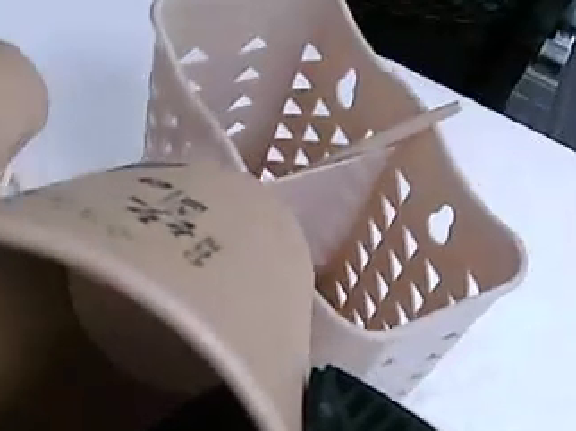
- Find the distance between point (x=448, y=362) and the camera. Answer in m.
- around 0.411 meters
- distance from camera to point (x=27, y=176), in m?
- around 0.424 meters
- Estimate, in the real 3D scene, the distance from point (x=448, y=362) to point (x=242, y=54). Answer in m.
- around 0.192 meters
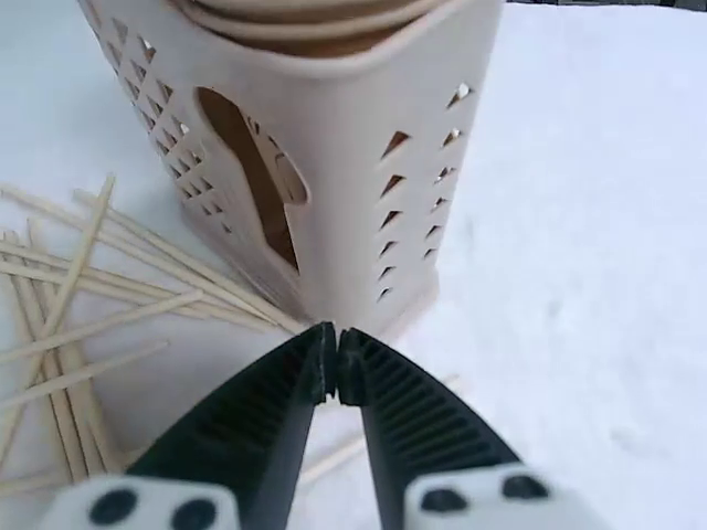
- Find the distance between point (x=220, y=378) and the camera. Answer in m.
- around 0.232 meters
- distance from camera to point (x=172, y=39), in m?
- around 0.130 meters
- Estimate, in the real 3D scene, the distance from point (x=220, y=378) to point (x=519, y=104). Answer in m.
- around 0.256 meters
